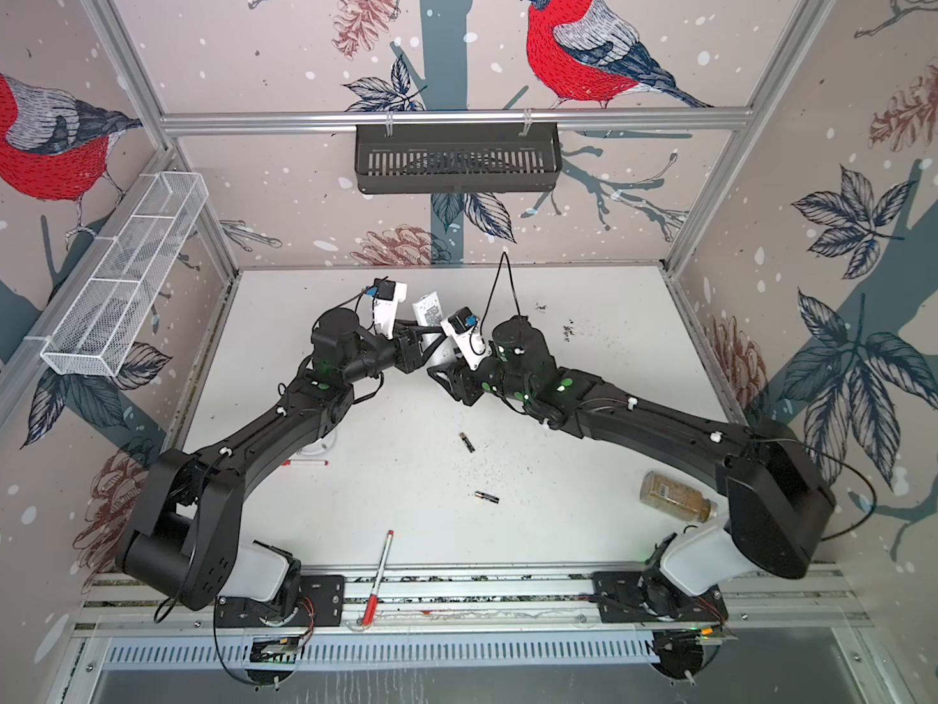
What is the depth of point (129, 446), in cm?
88.4
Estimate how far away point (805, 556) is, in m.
0.430
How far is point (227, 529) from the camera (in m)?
0.448
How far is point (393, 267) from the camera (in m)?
1.300
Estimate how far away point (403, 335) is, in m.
0.714
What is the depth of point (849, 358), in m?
0.729
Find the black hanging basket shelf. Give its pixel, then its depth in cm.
(391, 156), 97.8 cm
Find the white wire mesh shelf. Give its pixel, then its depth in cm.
(152, 236), 88.8 cm
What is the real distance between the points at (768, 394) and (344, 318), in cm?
85.3
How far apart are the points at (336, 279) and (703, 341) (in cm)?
94.2
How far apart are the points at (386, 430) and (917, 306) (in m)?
0.858
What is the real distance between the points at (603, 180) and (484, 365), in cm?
64.1
